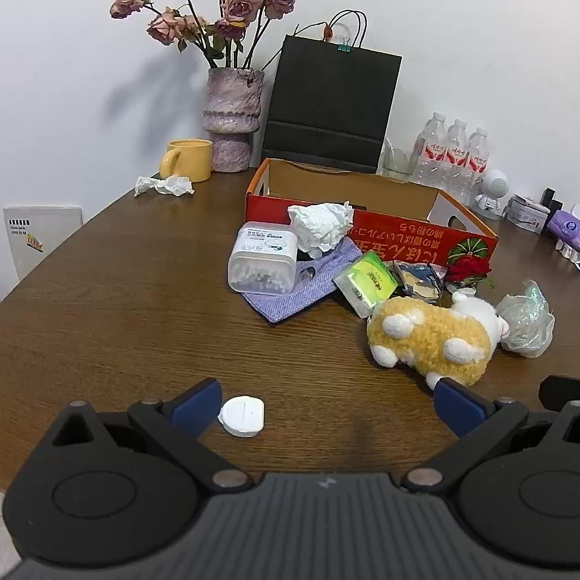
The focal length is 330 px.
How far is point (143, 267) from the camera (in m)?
0.330
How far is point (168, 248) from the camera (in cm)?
37.2
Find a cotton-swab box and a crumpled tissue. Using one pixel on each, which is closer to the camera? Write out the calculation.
Cotton-swab box: pixel (263, 259), depth ≈ 30.1 cm
Crumpled tissue: pixel (321, 225), depth ≈ 33.9 cm
Compare the depths: 30.1 < 33.9
Closer: cotton-swab box
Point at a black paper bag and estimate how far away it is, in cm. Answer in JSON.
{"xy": [330, 103], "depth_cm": 61.8}
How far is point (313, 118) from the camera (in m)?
0.633
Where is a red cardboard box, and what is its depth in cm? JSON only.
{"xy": [420, 239], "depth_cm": 40.0}
